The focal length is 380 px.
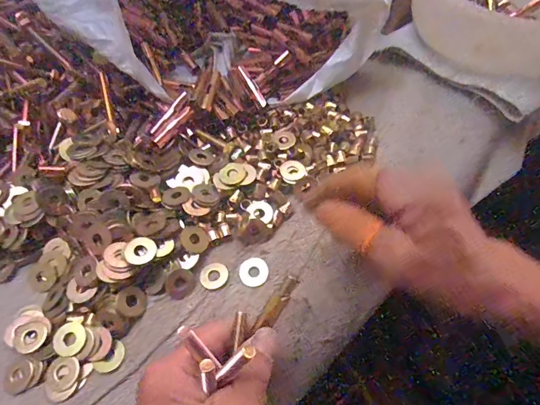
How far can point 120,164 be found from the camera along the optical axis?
288 millimetres

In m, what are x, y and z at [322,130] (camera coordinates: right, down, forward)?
(0.045, -0.062, 0.323)

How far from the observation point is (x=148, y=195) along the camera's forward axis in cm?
28.1

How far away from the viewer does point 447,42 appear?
329 millimetres

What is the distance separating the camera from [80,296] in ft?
0.853

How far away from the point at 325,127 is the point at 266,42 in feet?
0.338

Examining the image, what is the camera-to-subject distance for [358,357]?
0.923ft

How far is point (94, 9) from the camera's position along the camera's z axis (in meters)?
0.288

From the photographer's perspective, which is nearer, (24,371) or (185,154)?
(24,371)

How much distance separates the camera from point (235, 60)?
0.355 metres

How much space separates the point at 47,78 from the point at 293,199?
235mm

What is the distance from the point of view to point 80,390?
23.7 centimetres

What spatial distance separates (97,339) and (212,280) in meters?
0.083

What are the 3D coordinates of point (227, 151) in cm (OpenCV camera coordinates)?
(-3.5, -4.3, 31.4)

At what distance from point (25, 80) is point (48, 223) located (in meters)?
0.132

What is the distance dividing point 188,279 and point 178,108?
14.4cm

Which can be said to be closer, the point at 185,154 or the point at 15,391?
the point at 15,391

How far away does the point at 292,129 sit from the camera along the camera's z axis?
1.091ft

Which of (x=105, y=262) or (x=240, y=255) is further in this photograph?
(x=240, y=255)

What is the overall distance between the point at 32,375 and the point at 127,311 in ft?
0.225

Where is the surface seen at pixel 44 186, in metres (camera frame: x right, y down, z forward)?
(-0.170, -0.012, 0.284)
